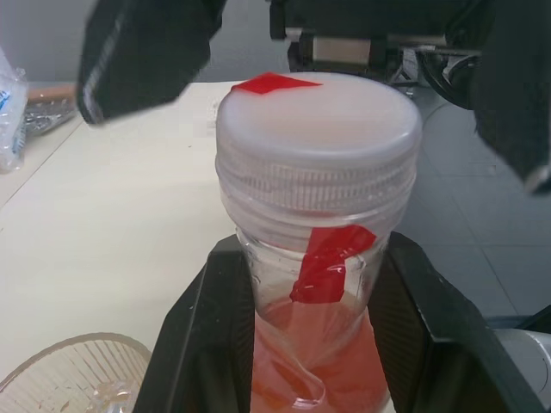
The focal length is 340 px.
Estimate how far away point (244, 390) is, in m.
0.064
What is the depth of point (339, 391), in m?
0.089
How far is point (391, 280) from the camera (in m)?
0.069
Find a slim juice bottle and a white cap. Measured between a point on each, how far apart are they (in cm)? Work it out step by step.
Slim juice bottle: at (324, 201), depth ≈ 5.4 cm
White cap: at (341, 171), depth ≈ 5.2 cm
Difference in the image plane ≈ 0.5 cm
Depth difference = 5.4 - 5.2 = 0.2 cm
Total distance = √(difference in the image plane² + depth difference²) = √(0.5² + 0.2²) = 0.5 cm
